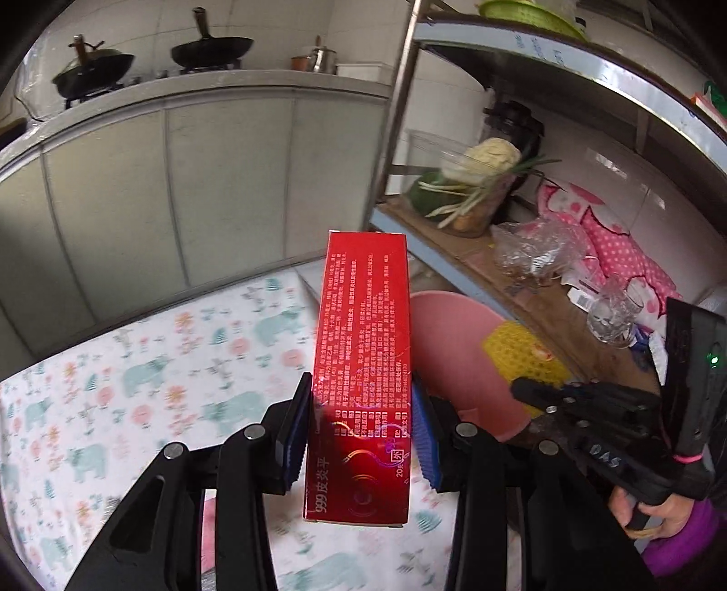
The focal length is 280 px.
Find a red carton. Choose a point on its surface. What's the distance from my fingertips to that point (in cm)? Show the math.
Where the fingertips would meet: at (360, 382), depth ~ 13.1 cm
Red carton: at (359, 444), depth ~ 9.8 cm
Forward = object depth - fingertip depth = 9.8 - 13.1 = -3.3 cm
Right of the fingertips ~ 0.0 cm
Down from the fingertips ~ 1.7 cm
Straight-line distance = sqrt(forward**2 + right**2 + down**2) = sqrt((-3.3)**2 + 0.0**2 + 1.7**2) = 3.7 cm
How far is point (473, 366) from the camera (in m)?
0.425
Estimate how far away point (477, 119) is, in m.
0.630
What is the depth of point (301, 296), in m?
0.338
